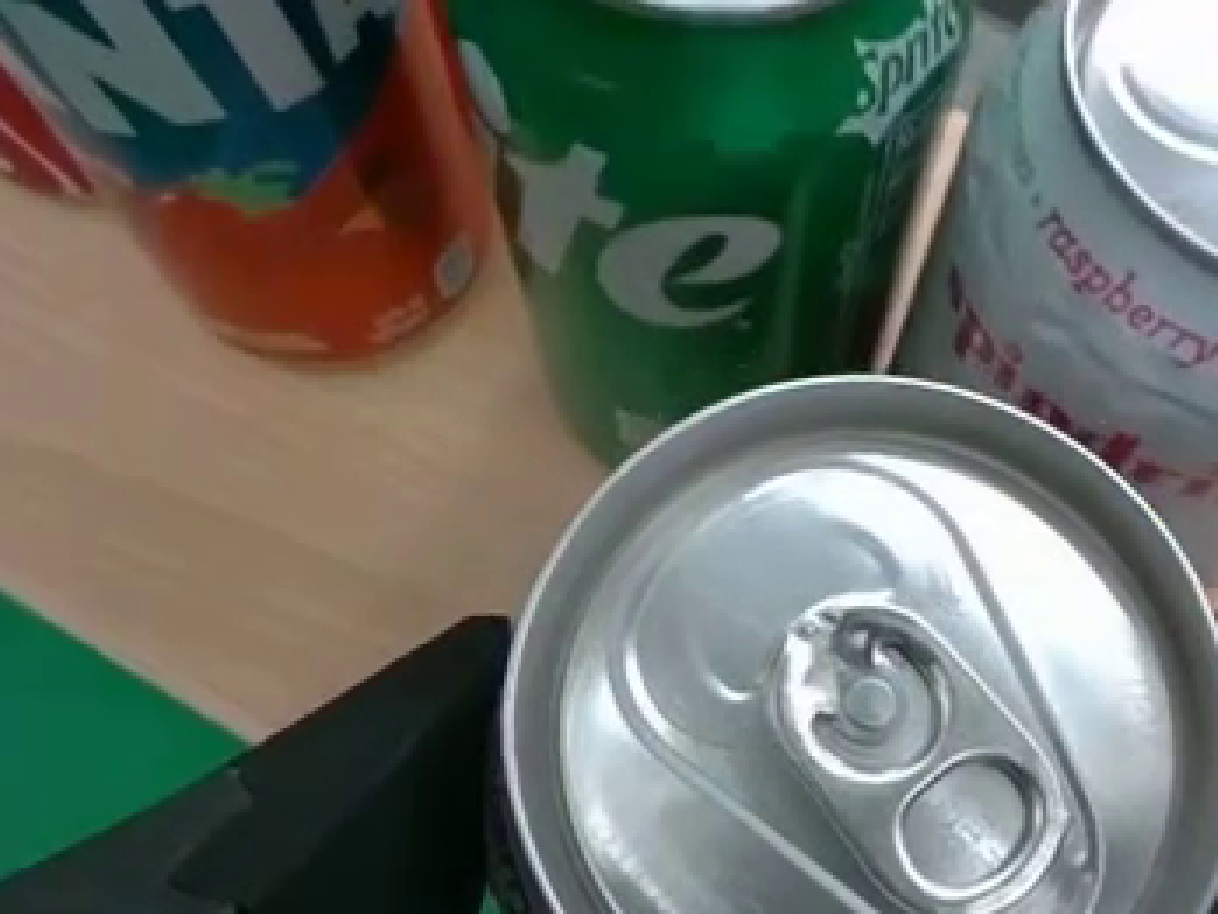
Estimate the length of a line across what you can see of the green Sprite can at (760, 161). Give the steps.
Physical span ≈ 5.1 cm
Edges: (495, 161), (922, 161)
Span in pixels = 922 - 495 = 427 px
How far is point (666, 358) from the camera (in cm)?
16.1
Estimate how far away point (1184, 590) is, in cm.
9.1
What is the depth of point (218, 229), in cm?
17.9
